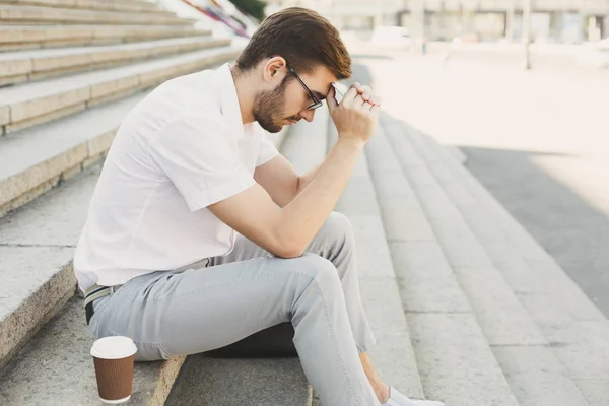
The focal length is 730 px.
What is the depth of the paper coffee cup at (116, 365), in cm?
173.9
